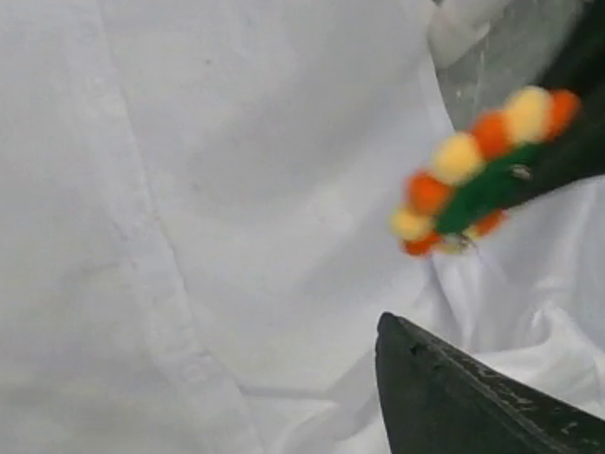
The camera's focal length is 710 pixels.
### What's the z-distance of the surface at (345, 307) from the camera?
~404 millimetres

### Depth to the surface at (494, 223), please.
~264 millimetres

### Depth estimate for the surface at (358, 320), please.
~404 millimetres

